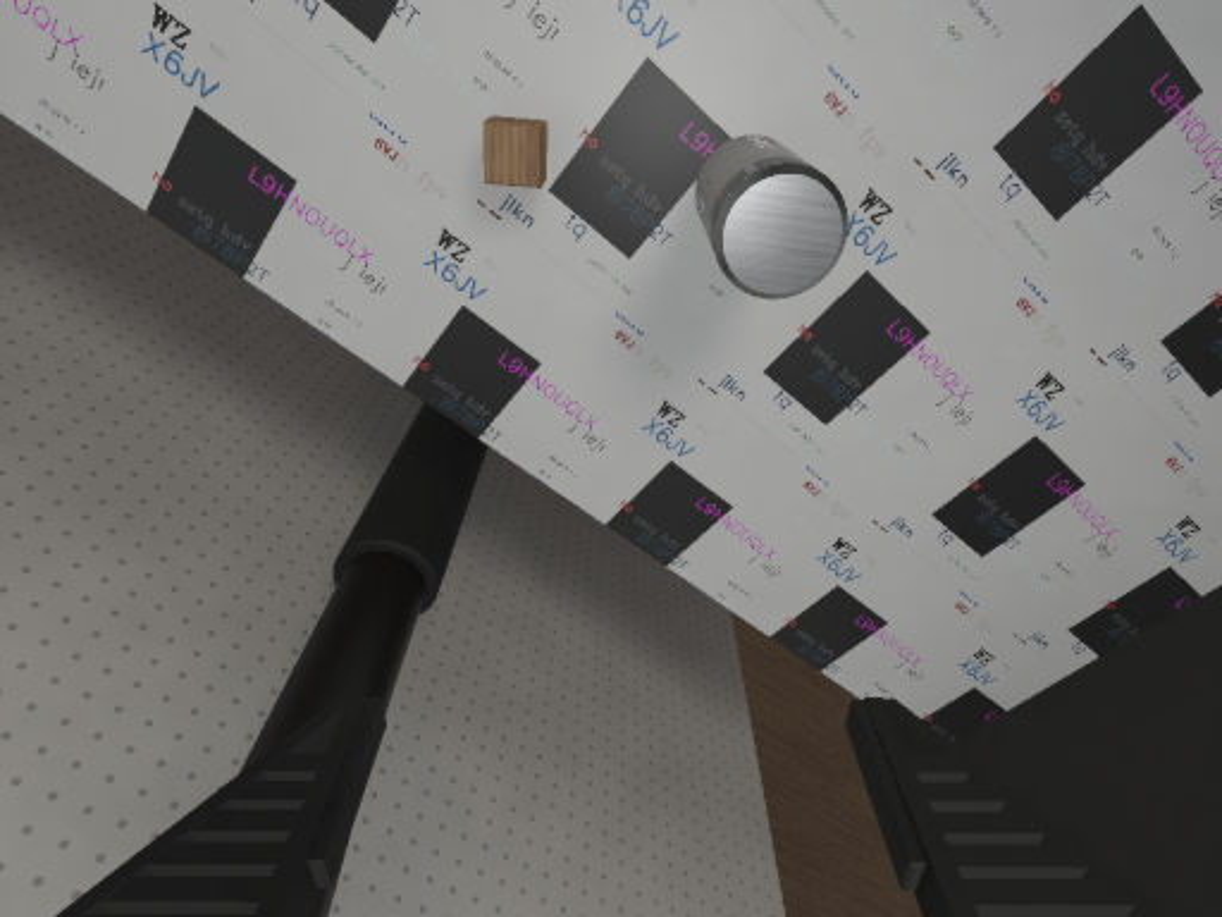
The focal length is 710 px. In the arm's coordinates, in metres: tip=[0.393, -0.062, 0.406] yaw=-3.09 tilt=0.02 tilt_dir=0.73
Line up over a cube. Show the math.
Cube: pixel (516, 151)
Where the gripper would land: (624, 193)
Offset right in the picture ≈ -0.063 m
Offset up in the picture ≈ 0.028 m
Picture right, in the arm's axes = (cos(yaw), sin(yaw)) = (cos(-3.09), sin(-3.09)) = (-0.999, -0.052)
Picture up, in the arm's axes = (-sin(yaw), cos(yaw)) = (0.052, -0.999)
Move = offset right × picture right + offset up × picture up = -0.063 × (-0.999, -0.052) + 0.028 × (0.052, -0.999) = (0.064, -0.025) m
New position = tip + move = (0.393, -0.062) + (0.064, -0.025) = (0.457, -0.087) m
Length of the move = √(0.064² + (-0.025)²) = 0.069 m
Lined up already (within 0.02 m)? 0.069 ≥ 0.02, so no
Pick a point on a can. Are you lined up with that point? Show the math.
Can: pixel (769, 218)
Where the gripper would land: (624, 193)
Offset right in the picture ≈ 0.071 m
Offset up in the picture ≈ 0.010 m, ignoring height (the point only appears below the landing spot because of the viewpoint)
Picture right, in the arm's axes = (cos(yaw), sin(yaw)) = (cos(-3.09), sin(-3.09)) = (-0.999, -0.052)
Picture up, in the arm's axes = (-sin(yaw), cos(yaw)) = (0.052, -0.999)
Move = offset right × picture right + offset up × picture up = 0.071 × (-0.999, -0.052) + 0.010 × (0.052, -0.999) = (-0.070, -0.014) m
New position = tip + move = (0.393, -0.062) + (-0.070, -0.014) = (0.323, -0.076) m
Length of the move = √((-0.070)² + (-0.014)²) = 0.071 m
Lined up (within 0.02 m)? 0.071 ≥ 0.02, so no
